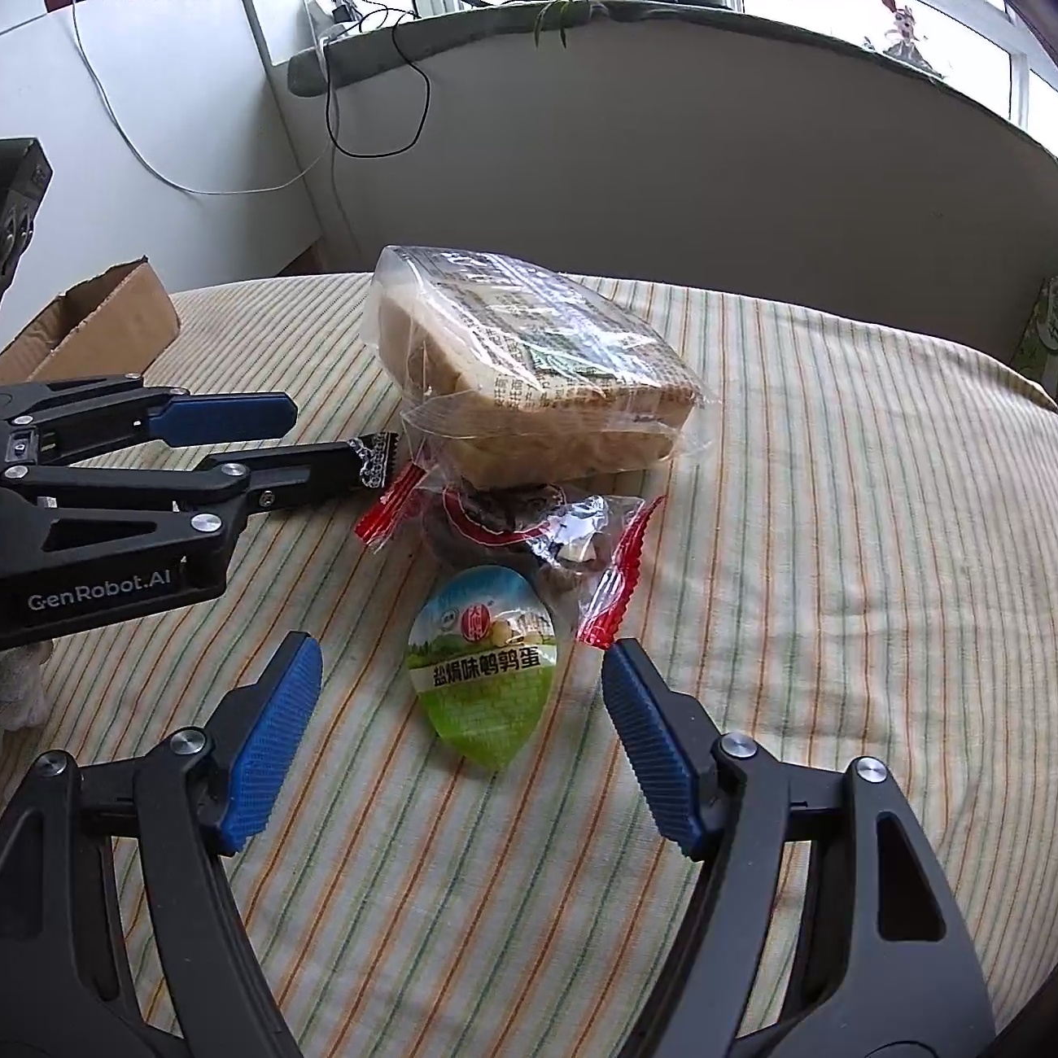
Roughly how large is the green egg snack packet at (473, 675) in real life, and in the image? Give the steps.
Physical size ≈ 4.4 cm
Edge pixels: (436, 731), (531, 591)
Size in pixels = √((531 − 436)² + (731 − 591)²) = 169 px
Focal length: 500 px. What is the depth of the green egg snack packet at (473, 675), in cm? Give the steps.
Depth = focal length × physical size / size in pixels = 500 × 4.4 / 169 = 13.0 cm
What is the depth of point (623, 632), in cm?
13.5
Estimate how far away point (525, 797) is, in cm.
11.1
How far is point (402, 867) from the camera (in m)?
0.104
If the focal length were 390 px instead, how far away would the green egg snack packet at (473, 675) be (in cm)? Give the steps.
Depth = focal length × physical size / size in pixels = 390 × 4.4 / 169 = 10.2 cm
